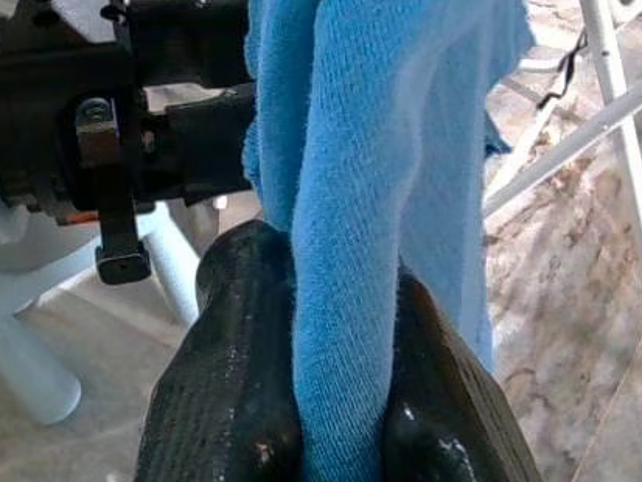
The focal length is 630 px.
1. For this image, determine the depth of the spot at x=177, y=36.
16.5 centimeters.
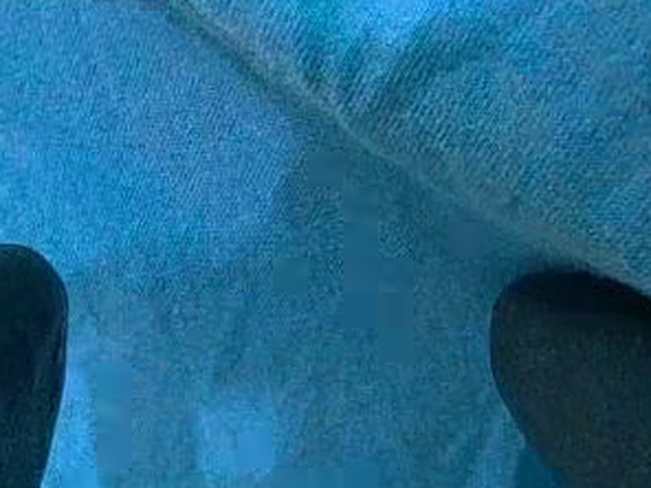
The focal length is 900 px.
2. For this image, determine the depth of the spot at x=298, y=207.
11.1 centimeters.
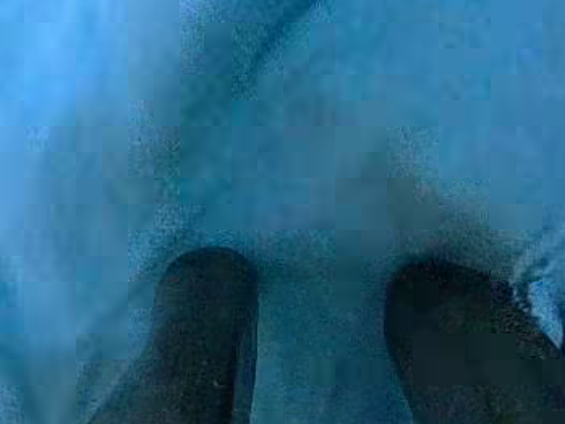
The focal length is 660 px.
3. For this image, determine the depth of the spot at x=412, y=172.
8.9 centimeters.
